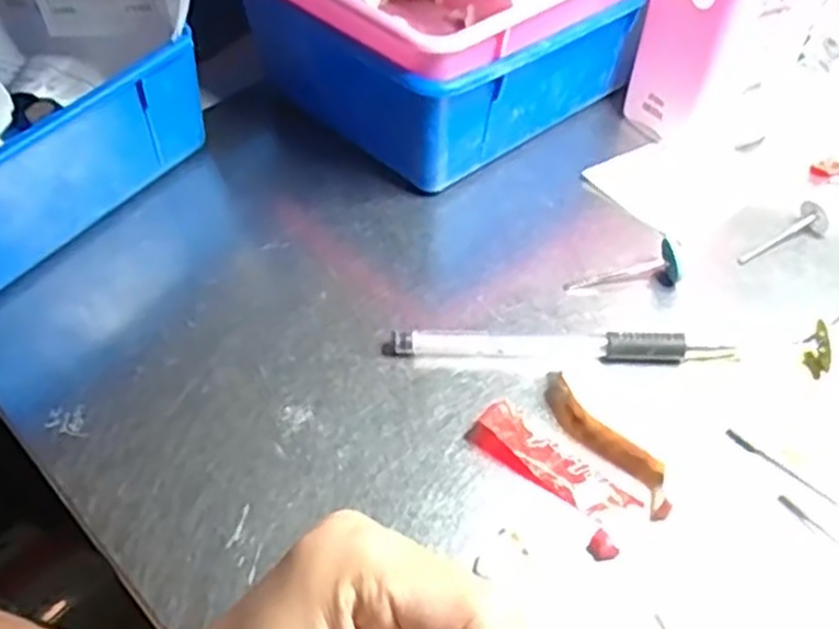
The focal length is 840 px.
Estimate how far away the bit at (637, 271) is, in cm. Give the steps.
Opposite edges: (565, 290), (669, 240)
Real span across the line of sight ≈ 4.9 cm
Span in pixels = √((669 − 565)² + (290 − 240)²) = 115 px
Distance from the camera = focal length × real span ÷ span in pixels = 840 × 4.9 ÷ 115 = 35.8 cm
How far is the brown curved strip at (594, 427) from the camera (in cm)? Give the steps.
Opposite edges: (547, 385), (660, 487)
Real span across the line of sight ≈ 5.5 cm
Span in pixels = √((660 − 547)² + (487 − 385)²) = 152 px
Distance from the camera = focal length × real span ÷ span in pixels = 840 × 5.5 ÷ 152 = 30.4 cm
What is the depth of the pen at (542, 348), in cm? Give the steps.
Opposite edges: (388, 346), (736, 348)
Real span across the line of sight ≈ 13.5 cm
Span in pixels = √((736 − 388)² + (348 − 346)²) = 348 px
Distance from the camera = focal length × real span ÷ span in pixels = 840 × 13.5 ÷ 348 = 32.6 cm
